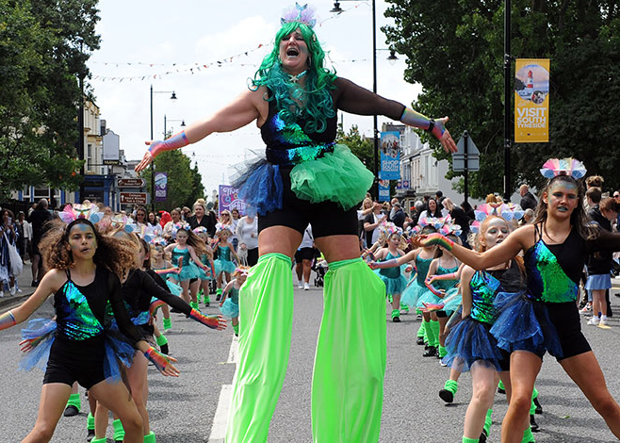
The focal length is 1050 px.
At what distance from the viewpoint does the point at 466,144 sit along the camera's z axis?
28.8 meters

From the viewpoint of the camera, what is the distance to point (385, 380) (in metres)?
9.71

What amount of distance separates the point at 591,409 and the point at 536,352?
2823 millimetres

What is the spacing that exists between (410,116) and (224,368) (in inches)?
232

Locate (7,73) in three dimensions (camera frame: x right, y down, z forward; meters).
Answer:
(-8.86, -4.34, 30.83)

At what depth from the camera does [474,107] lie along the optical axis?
3755 cm

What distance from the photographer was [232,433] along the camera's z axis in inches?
190

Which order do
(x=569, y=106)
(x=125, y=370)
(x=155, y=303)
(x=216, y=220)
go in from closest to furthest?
(x=125, y=370) → (x=155, y=303) → (x=216, y=220) → (x=569, y=106)

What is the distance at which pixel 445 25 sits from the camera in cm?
3775

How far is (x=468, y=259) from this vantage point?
18.3ft

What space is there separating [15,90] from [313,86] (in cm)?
2897

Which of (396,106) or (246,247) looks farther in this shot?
(246,247)

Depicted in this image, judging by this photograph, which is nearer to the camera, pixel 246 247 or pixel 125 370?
pixel 125 370

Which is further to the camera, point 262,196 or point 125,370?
point 125,370

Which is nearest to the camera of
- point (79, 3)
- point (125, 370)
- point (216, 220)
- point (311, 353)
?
point (125, 370)

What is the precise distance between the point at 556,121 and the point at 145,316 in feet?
100

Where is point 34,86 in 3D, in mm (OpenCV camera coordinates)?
(-11244, -5511, 42979)

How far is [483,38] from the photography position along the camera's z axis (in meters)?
35.8

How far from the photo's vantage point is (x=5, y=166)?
3155 cm

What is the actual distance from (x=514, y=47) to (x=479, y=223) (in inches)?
1139

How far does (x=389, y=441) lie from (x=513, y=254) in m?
1.92

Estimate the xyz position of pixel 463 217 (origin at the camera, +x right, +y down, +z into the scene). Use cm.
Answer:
(316, -9, 2177)

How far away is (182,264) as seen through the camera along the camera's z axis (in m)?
16.3
